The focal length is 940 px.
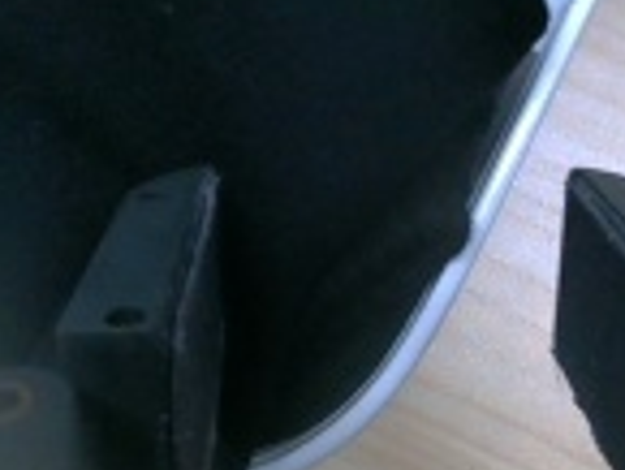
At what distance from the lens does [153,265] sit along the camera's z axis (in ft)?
0.262

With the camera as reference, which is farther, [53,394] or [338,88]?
[338,88]

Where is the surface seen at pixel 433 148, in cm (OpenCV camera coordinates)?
(1.5, -1.1, 11.8)

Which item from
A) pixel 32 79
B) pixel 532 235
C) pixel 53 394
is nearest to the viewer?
pixel 53 394

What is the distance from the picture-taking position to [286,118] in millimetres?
101

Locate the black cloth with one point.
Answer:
[131,105]

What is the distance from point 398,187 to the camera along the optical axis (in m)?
0.117

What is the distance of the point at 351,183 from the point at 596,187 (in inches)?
1.04

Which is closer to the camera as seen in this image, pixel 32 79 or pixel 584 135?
pixel 32 79

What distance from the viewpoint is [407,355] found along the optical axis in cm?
11.7

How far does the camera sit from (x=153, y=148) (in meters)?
0.099

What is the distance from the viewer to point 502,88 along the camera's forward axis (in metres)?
0.119

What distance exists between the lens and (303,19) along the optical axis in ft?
0.391

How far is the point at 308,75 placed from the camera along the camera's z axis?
0.111m

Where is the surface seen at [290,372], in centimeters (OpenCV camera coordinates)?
(-0.2, 1.5, 10.4)

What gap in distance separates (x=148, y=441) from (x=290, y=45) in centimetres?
6.0

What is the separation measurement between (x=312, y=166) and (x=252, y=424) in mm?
31
